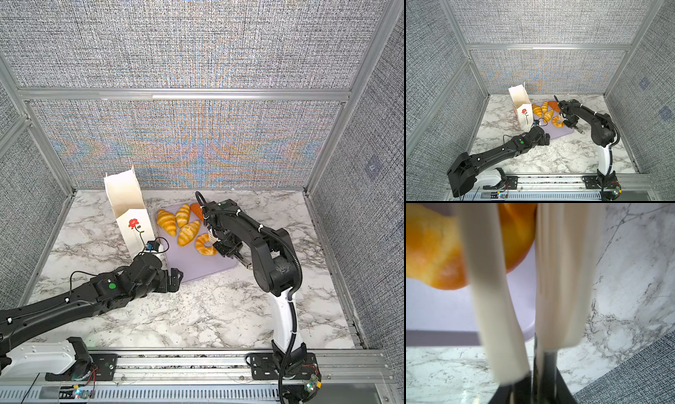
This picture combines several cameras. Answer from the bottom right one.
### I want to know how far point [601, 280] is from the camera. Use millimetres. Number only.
134

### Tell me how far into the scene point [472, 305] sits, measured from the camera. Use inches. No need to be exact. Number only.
4

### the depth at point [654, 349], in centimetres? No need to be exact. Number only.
36

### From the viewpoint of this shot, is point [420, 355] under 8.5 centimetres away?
Nope.

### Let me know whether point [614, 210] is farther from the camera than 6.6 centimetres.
Yep.

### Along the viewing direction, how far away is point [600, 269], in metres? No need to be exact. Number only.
0.12

